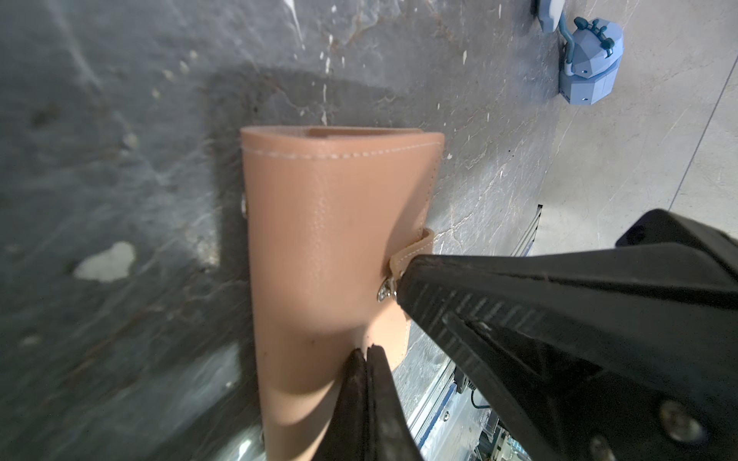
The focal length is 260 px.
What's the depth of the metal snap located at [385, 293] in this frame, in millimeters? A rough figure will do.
around 89 millimetres
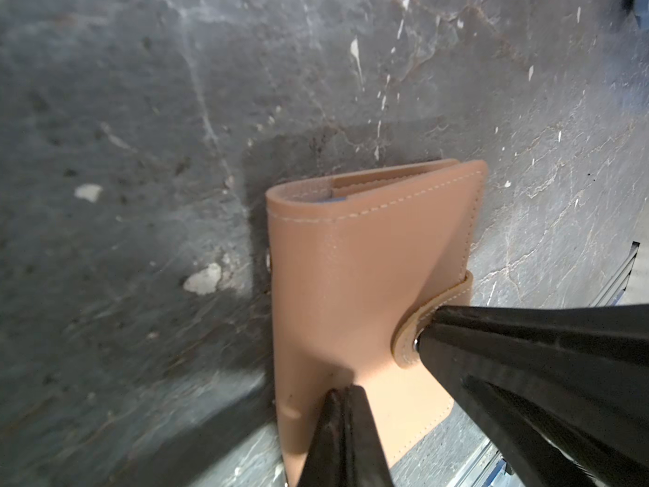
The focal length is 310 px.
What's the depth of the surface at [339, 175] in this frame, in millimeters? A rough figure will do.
around 86 millimetres
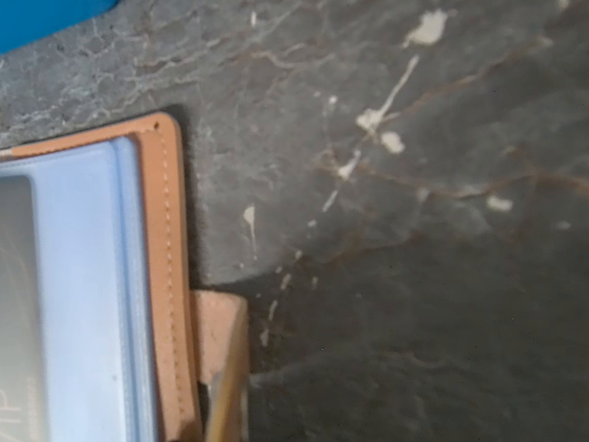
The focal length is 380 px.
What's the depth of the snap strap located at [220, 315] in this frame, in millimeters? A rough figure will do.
around 87 millimetres
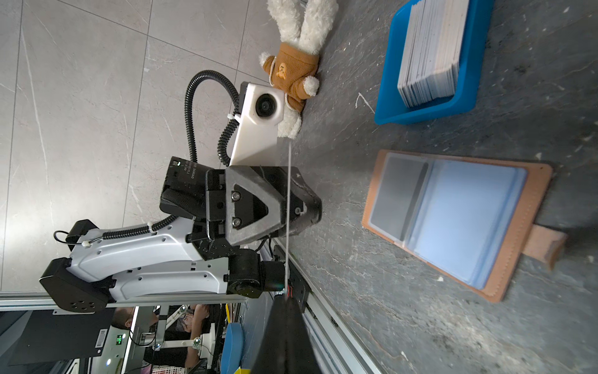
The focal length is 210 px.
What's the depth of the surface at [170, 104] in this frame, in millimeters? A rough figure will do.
around 640 millimetres
